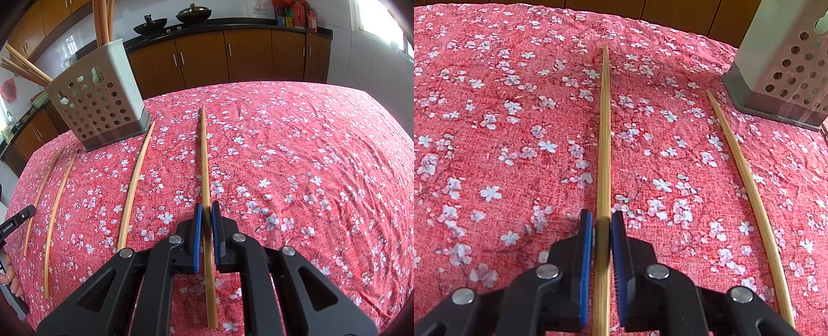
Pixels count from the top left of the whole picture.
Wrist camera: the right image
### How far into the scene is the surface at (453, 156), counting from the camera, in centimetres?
13.4 centimetres.

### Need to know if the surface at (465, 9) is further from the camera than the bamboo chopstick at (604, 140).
Yes.

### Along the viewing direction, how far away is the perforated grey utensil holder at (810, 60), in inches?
6.9 inches.

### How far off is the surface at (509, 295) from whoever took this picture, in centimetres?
6.5 centimetres.

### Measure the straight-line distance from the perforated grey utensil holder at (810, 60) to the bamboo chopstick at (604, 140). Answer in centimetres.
18.6 centimetres.

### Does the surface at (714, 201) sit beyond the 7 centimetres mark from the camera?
Yes.

